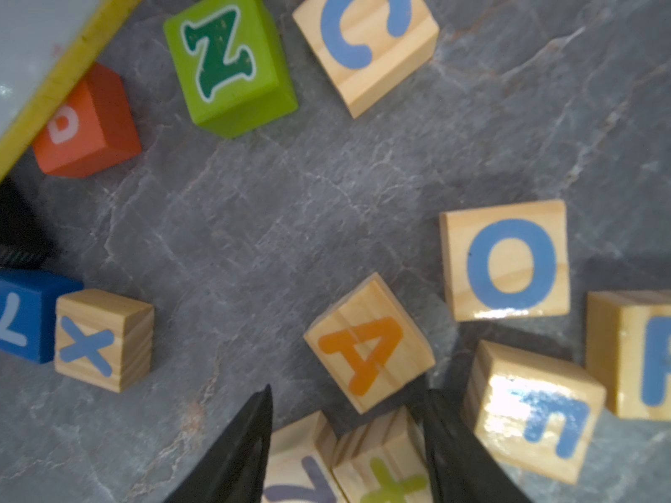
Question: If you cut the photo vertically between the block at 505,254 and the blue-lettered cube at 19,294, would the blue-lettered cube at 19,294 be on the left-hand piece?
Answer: Yes.

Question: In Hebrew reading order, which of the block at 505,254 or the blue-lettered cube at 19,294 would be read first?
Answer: The block.

